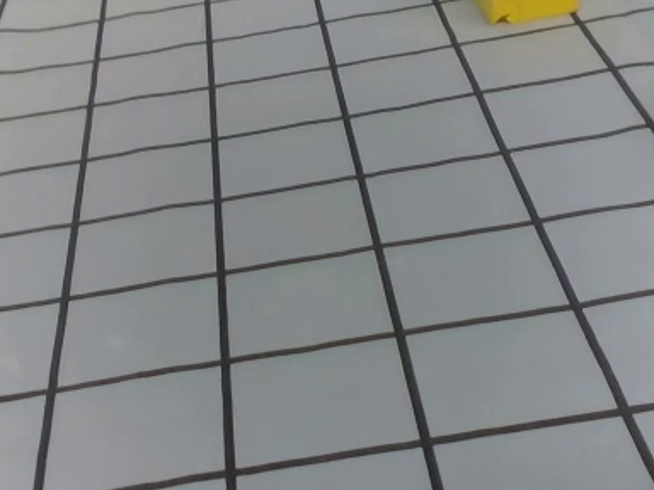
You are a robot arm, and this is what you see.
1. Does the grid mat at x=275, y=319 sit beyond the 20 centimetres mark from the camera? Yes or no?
yes
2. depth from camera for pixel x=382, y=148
39.8 centimetres
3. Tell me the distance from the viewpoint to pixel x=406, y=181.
37.7 centimetres
